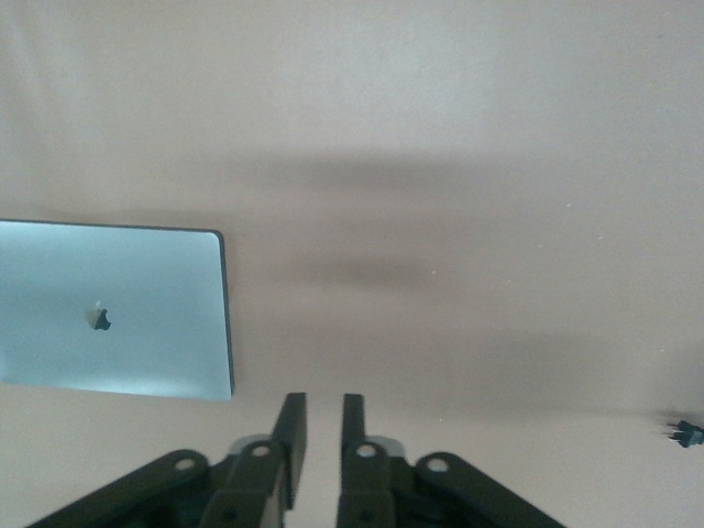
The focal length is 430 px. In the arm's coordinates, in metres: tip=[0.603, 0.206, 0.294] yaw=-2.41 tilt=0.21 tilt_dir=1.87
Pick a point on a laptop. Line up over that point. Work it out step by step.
Laptop: pixel (111, 308)
Spot straight below the gripper: (365, 238)
Offset right in the image ≈ -0.289 m
Offset up in the image ≈ -0.083 m
Image right, in the arm's axes = (cos(yaw), sin(yaw)) = (cos(-2.41), sin(-2.41)) = (-0.744, -0.668)
Image up, in the arm's axes = (-sin(yaw), cos(yaw)) = (0.668, -0.744)
Move = offset right × image right + offset up × image up = -0.289 × (-0.744, -0.668) + (-0.083) × (0.668, -0.744) = (0.160, 0.255) m
Target = tip + move = (0.603, 0.206) + (0.160, 0.255) = (0.763, 0.461) m
Distance to move = √(0.160² + 0.255²) = 0.301 m
Already lined up (within 0.02 m)? 0.301 ≥ 0.02, so no
